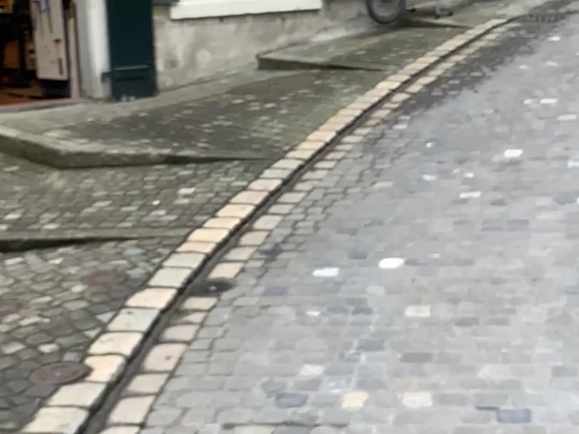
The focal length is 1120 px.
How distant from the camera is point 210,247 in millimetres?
4978

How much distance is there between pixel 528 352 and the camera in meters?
3.71

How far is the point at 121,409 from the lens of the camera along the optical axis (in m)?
3.50

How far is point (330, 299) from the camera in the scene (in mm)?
4306

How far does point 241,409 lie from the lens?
3.46m

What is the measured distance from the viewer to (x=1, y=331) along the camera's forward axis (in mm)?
4108
